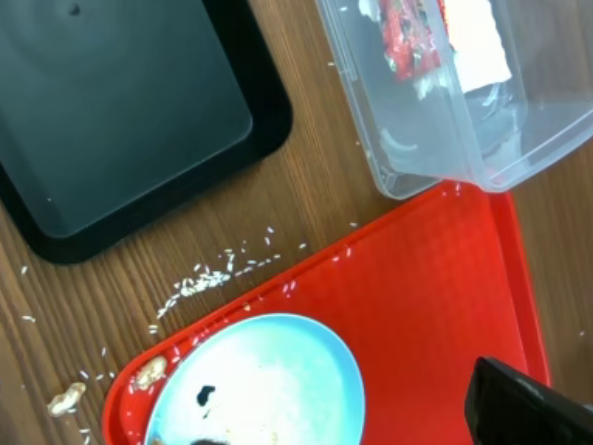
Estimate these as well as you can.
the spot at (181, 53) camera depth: 13.1 in
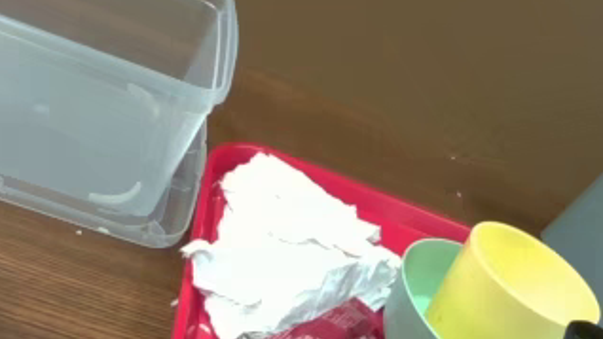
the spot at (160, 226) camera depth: 14.2 in
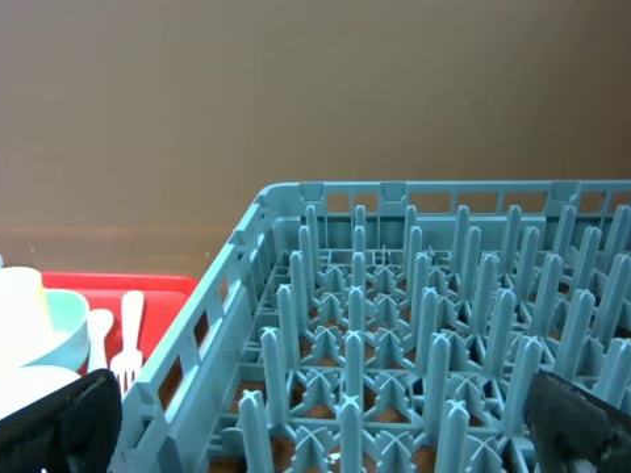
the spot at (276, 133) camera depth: 23.2 in
